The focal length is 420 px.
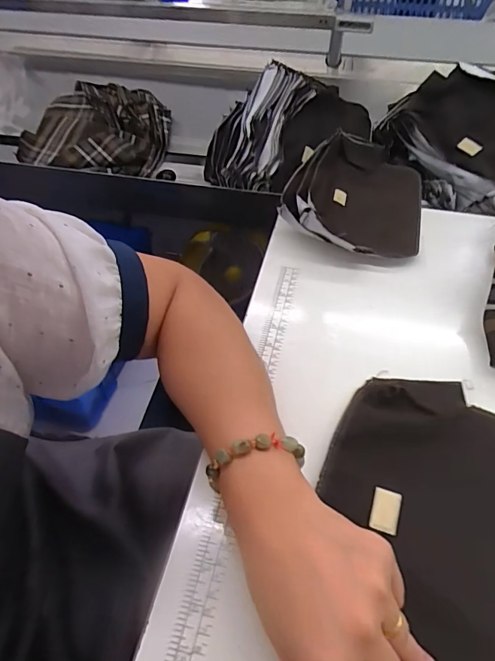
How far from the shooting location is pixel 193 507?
0.317 metres

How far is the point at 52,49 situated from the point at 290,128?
1.904ft

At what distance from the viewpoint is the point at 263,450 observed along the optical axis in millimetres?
281

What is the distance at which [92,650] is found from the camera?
0.403 m

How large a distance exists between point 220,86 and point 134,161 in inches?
8.80

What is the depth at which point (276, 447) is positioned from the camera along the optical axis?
28.6cm

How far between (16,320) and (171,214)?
49.9cm

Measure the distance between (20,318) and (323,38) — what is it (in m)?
0.774

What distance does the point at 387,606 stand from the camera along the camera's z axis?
0.218 meters

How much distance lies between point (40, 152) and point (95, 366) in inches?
26.82

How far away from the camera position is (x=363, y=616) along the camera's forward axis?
0.206 metres

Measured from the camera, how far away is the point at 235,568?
0.292m

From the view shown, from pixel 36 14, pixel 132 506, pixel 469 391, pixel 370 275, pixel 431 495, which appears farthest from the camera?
pixel 36 14

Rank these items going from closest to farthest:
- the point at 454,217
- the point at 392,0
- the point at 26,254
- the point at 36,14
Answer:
the point at 26,254 → the point at 454,217 → the point at 36,14 → the point at 392,0

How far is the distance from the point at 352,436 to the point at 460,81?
1.870ft

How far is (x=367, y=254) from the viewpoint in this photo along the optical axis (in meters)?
0.496

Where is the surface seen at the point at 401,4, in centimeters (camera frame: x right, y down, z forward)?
(39.9, -84.6, 110.0)

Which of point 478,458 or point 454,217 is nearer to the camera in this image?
point 478,458

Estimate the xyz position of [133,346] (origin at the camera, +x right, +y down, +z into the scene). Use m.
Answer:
(-0.096, 0.014, 0.358)

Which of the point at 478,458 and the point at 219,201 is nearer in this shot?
the point at 478,458

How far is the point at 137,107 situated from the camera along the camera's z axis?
0.780m

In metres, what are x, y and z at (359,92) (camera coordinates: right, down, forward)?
(0.207, -0.440, 0.786)

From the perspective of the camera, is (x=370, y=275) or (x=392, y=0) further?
(x=392, y=0)
